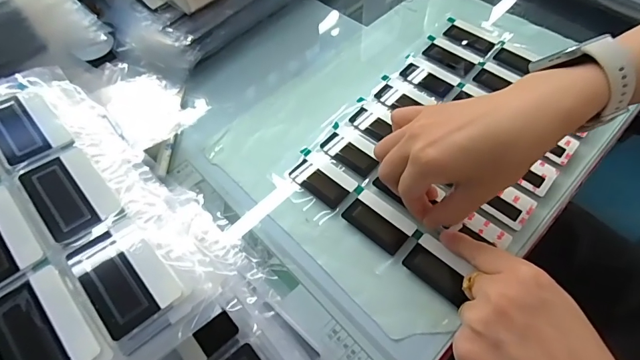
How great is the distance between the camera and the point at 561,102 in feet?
0.763

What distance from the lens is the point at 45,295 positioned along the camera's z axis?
0.184 metres

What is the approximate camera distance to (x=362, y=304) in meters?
0.289

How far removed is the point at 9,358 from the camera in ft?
0.556

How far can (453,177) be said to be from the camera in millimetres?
252

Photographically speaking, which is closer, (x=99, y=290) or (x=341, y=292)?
(x=99, y=290)

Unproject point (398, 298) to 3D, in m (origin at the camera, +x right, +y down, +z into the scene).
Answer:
(0.059, 0.090, 0.289)

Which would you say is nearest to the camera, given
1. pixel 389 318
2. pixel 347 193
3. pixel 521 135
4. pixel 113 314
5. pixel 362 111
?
pixel 113 314

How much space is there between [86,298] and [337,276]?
0.561 feet

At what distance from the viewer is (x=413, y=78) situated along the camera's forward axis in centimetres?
39.4

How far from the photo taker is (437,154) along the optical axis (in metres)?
0.246

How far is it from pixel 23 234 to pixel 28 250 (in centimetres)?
1.0

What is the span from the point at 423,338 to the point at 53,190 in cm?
25.4

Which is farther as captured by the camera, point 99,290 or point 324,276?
point 324,276

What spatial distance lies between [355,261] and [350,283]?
18 mm

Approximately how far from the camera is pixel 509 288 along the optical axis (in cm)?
22.1

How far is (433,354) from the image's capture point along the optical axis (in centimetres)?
27.0

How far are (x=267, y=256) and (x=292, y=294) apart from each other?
0.126ft

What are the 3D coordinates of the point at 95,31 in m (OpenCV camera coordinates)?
(-0.203, -0.135, 0.350)

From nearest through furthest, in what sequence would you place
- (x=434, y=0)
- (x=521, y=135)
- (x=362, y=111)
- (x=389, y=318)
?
(x=521, y=135) → (x=389, y=318) → (x=362, y=111) → (x=434, y=0)

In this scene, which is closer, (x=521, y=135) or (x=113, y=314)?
(x=113, y=314)

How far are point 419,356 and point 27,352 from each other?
0.227 m

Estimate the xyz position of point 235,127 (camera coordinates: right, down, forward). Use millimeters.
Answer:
(-84, -52, 382)
